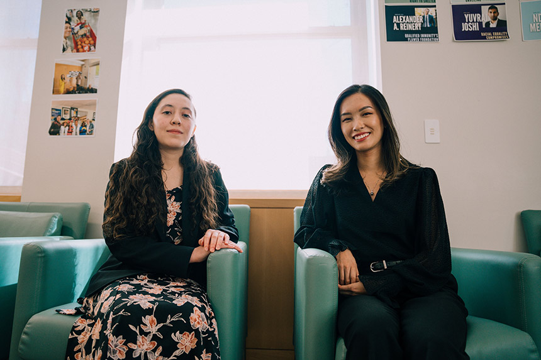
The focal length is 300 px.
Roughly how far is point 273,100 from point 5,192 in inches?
81.1

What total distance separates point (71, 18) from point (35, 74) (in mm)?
450

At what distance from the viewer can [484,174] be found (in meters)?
1.70

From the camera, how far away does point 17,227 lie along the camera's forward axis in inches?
62.1

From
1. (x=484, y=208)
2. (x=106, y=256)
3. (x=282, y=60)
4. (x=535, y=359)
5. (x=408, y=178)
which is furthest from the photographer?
(x=282, y=60)

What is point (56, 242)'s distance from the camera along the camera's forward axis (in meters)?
1.15

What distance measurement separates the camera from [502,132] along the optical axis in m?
1.72

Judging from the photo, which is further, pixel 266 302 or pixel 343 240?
pixel 266 302

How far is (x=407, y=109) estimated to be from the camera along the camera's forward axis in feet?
5.75

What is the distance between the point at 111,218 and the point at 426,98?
1.76m

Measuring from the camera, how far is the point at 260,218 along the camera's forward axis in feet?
5.77

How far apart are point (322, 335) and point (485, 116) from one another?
1592 millimetres

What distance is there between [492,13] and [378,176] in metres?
1.40

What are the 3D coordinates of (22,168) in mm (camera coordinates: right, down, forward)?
(-1839, -89, 2227)

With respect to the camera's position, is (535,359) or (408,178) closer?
(535,359)

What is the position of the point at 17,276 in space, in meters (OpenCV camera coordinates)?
(-1.09, 0.41, 1.29)

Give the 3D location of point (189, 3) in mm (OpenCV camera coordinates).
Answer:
(-596, -1294, 2199)

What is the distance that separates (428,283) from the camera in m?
1.03

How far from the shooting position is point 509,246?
1.66 m

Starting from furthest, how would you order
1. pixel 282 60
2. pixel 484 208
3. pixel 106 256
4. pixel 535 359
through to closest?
1. pixel 282 60
2. pixel 484 208
3. pixel 106 256
4. pixel 535 359

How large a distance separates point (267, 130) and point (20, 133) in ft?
6.09

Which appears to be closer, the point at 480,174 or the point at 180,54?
the point at 480,174

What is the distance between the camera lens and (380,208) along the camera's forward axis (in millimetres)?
1166
